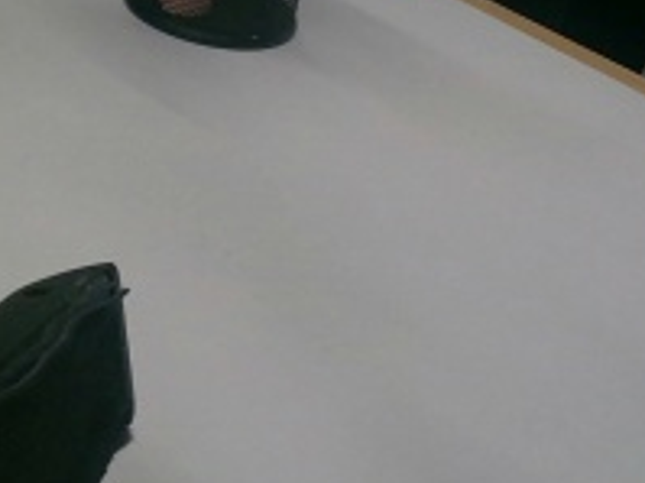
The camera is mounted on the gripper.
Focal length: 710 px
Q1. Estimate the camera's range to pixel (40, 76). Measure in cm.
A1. approx. 27.7 centimetres

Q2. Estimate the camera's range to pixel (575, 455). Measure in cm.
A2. approx. 18.7 centimetres

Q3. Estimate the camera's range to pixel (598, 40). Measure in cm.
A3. approx. 165.8 centimetres

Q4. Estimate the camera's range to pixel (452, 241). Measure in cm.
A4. approx. 25.2 centimetres

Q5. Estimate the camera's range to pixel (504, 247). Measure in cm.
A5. approx. 25.7 centimetres

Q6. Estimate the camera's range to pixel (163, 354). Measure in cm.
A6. approx. 18.5 centimetres

